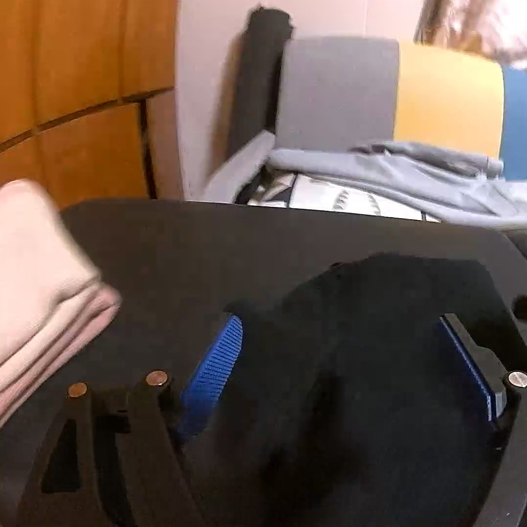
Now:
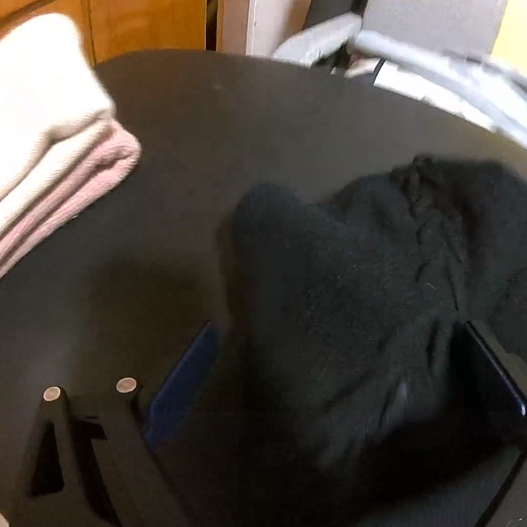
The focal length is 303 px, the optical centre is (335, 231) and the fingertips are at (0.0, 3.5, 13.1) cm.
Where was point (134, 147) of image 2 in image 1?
[115, 299]
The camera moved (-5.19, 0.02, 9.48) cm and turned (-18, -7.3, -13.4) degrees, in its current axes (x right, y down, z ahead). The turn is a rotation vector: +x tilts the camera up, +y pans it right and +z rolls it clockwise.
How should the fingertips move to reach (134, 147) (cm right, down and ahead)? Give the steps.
Match in image 1: (115, 299)
Lens distortion: too large to triangulate
Depth ≈ 18.1 cm
Right of the camera ≈ -14.9 cm
Down from the camera ≈ -6.2 cm
From the fingertips = (right, down, depth) - fingertips = (-14.9, -6.2, 18.1) - (0.0, 3.5, 13.1) = (-14.9, -9.7, 5.0) cm
Between the fingers? no
